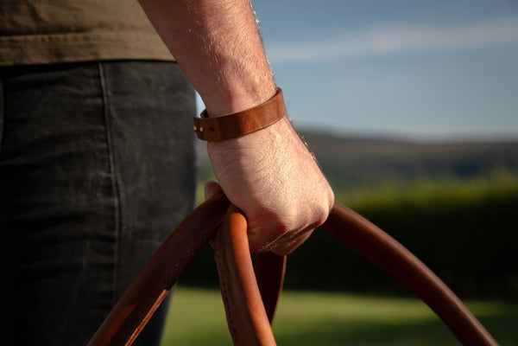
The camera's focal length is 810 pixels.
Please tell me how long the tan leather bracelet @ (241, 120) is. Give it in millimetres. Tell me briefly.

The physical length of the tan leather bracelet @ (241, 120) comes to roughly 72 millimeters.

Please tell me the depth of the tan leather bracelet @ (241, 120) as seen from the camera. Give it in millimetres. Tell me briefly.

The estimated depth of the tan leather bracelet @ (241, 120) from the camera is 621 millimeters.

